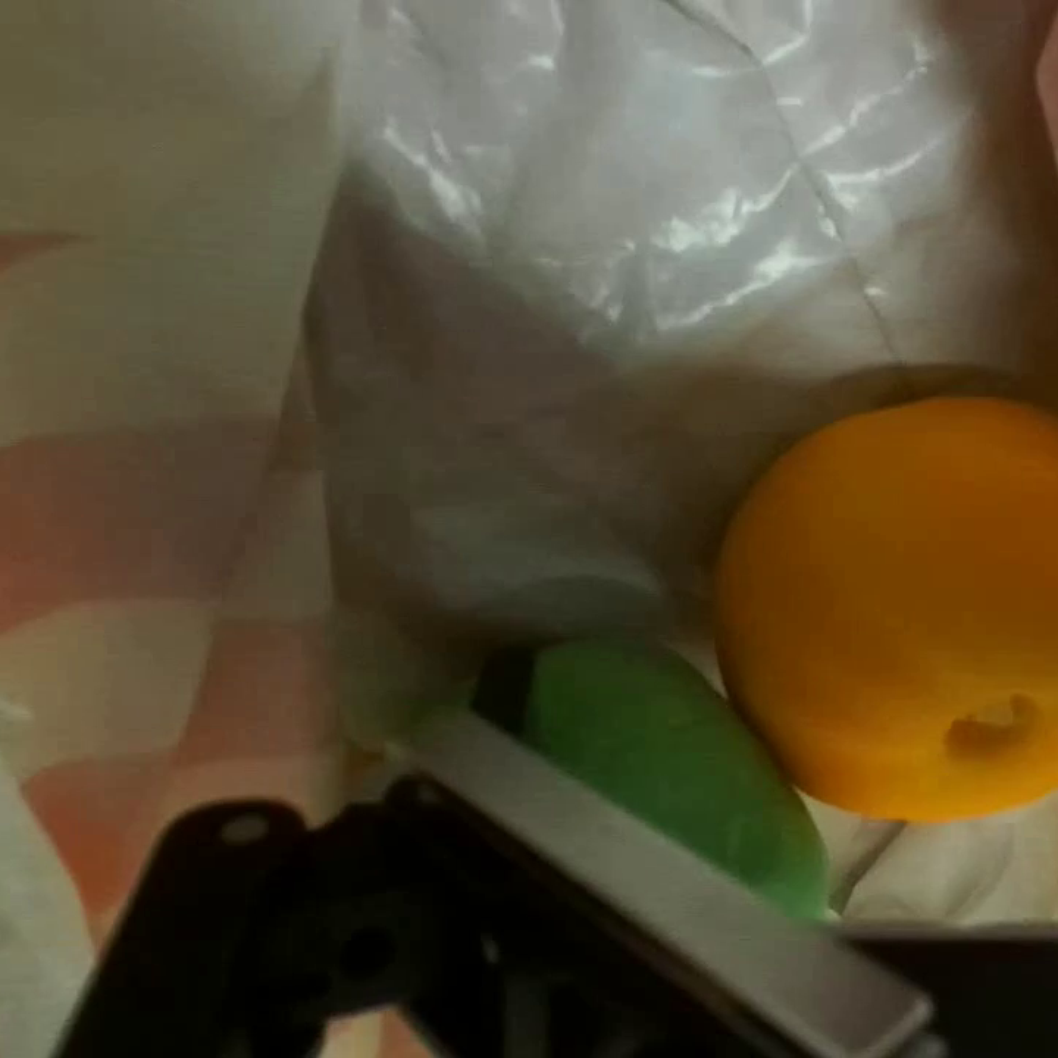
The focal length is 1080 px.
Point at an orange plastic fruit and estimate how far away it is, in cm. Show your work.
Position in the image: (929, 588)
Edge pixels: (900, 405), (975, 818)
Size in the image = √((975 - 900)² + (818 - 405)²) = 420 px
Actual size ≈ 6.9 cm
Depth = focal length × actual size / size in the image = 1080 × 6.9 / 420 = 17.7 cm
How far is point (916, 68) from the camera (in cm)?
15.6
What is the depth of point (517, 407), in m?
0.171
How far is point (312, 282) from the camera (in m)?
0.150
